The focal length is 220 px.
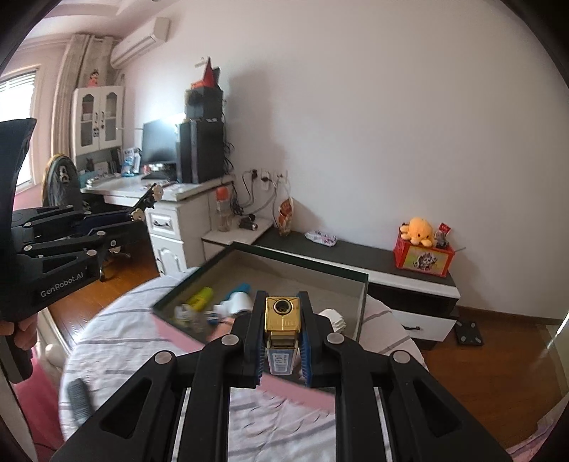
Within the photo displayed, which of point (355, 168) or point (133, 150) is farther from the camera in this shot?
point (133, 150)

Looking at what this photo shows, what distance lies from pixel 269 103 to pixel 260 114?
0.090 metres

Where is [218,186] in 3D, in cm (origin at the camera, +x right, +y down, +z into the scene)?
(-37.8, -35.1, 126.9)

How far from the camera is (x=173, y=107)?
4.427ft

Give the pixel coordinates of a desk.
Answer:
(127, 186)

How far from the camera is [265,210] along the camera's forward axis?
140.8 centimetres

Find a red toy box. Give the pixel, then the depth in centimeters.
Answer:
(423, 257), 97.6 centimeters

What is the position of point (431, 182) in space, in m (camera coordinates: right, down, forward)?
(0.853, -0.344, 0.992)

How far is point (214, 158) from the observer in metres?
1.212

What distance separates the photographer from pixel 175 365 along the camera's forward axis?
60mm

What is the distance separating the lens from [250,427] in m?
0.176

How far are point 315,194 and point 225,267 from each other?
3.154 ft

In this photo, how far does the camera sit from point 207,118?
106.2 cm

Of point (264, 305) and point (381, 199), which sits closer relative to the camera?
point (264, 305)

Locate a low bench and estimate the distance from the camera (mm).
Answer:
[355, 256], 1145 mm

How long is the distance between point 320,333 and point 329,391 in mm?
159

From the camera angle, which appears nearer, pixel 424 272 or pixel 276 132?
pixel 424 272

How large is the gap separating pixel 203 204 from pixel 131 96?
5.456 feet

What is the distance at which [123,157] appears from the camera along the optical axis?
1.719 m

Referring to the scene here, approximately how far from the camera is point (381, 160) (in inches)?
41.58
